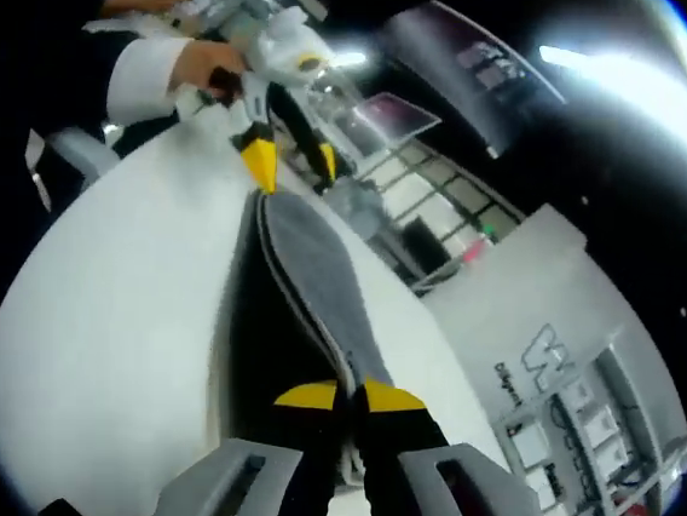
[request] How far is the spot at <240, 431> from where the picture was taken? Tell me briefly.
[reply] About 0.11 m.
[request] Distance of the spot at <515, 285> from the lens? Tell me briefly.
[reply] 2.31 m or so.
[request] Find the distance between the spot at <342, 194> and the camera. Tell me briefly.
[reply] I'd say 2.59 m.
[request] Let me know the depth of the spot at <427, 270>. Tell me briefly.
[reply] Looks like 3.07 m.
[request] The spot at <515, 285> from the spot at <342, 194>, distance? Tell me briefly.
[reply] My estimate is 2.10 m.
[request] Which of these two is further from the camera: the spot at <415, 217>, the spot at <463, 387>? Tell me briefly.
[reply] The spot at <415, 217> is deeper.
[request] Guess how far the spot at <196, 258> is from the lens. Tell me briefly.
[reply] 0.17 m, roughly.
